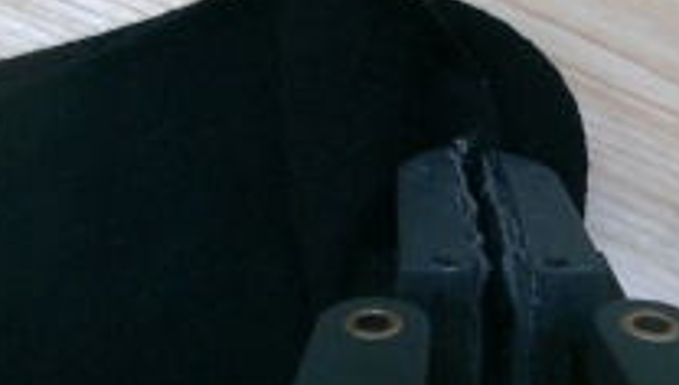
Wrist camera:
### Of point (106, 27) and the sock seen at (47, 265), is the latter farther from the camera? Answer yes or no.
No.

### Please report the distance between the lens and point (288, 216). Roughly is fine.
~4 inches.

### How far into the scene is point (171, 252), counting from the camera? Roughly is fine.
~4 inches.

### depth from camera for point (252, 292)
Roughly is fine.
~4 inches.

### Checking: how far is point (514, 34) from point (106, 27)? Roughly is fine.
~3 inches.

